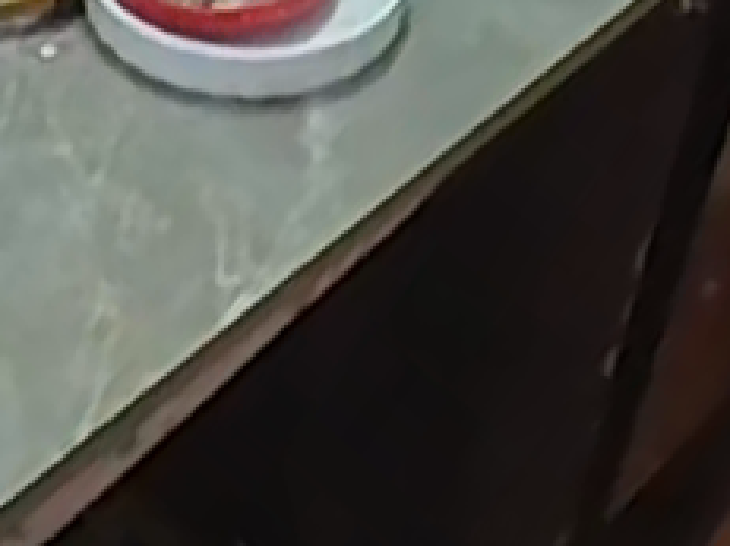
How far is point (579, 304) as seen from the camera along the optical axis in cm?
97.6

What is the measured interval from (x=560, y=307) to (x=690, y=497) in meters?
0.517

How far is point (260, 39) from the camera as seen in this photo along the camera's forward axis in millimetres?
521

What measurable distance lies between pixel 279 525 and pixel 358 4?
679 mm

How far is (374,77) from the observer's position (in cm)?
53.9

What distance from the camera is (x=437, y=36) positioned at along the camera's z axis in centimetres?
54.8

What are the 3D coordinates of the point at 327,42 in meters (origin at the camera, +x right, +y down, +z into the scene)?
(-0.010, -0.061, 0.527)

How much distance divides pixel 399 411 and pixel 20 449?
2.194 feet

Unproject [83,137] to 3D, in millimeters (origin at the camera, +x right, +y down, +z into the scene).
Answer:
(-72, -35, 505)

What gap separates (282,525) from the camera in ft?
3.899

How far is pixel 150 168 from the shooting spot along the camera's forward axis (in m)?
0.499

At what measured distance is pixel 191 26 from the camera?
519 mm

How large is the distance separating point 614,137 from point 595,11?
32.9cm

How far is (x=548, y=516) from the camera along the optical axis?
1085 millimetres

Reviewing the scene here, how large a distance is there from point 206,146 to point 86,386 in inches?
3.38

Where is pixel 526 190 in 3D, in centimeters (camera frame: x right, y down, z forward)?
(7.5, -3.8, 94.1)

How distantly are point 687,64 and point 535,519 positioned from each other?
336 millimetres

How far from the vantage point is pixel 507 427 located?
1061mm
